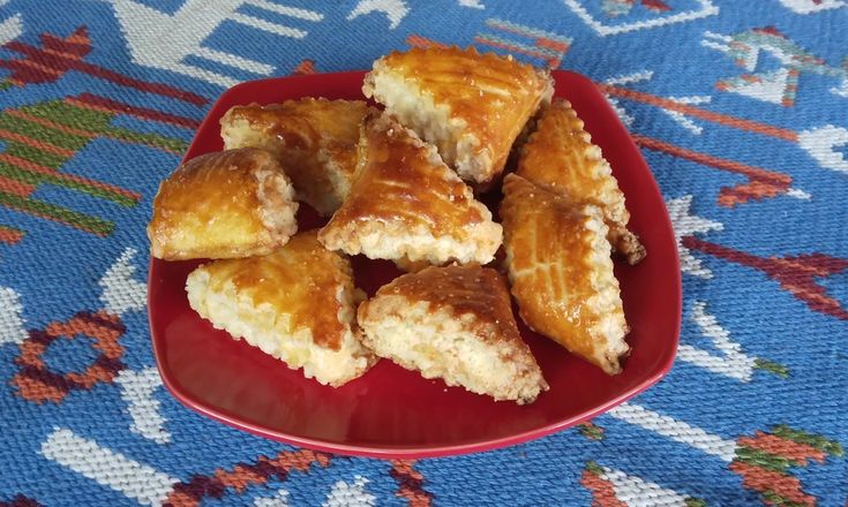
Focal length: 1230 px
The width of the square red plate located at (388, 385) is 0.204 meters.
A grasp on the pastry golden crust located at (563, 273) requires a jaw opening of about 0.041 meters.
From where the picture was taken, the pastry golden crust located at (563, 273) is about 0.477 meters away.
